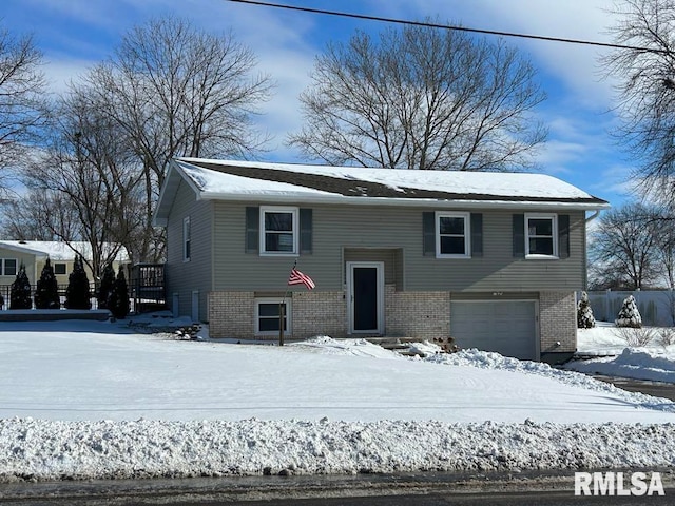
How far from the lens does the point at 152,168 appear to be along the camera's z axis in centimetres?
3997

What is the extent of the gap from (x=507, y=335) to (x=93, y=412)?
654 inches

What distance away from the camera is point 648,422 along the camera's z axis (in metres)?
10.7

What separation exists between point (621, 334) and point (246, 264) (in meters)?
17.1

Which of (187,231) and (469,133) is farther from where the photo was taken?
(469,133)

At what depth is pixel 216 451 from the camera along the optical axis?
27.2 feet

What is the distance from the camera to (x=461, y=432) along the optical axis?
924 cm

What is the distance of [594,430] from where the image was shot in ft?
31.6

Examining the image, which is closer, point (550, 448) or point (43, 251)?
point (550, 448)

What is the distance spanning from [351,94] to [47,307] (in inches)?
861

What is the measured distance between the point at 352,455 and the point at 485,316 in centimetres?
1602

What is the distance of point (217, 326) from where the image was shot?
20.4 metres

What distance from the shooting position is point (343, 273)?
21.6 metres

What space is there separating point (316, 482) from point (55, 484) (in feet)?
8.73

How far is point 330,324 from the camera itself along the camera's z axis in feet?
70.6

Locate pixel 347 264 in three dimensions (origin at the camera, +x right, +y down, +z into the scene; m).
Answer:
(0.30, 0.33, 22.19)

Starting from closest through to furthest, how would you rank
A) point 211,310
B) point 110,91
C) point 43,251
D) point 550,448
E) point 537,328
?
point 550,448
point 211,310
point 537,328
point 110,91
point 43,251

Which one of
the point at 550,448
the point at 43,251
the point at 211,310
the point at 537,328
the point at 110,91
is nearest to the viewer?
the point at 550,448

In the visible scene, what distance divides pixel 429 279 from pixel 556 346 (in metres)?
5.19

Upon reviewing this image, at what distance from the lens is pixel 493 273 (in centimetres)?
2302

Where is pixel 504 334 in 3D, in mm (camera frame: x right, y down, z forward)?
(5435, 2658, 23891)

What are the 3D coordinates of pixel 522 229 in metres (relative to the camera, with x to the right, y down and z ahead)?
(5.88, -0.75, 23.34)

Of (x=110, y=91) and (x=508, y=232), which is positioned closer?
(x=508, y=232)
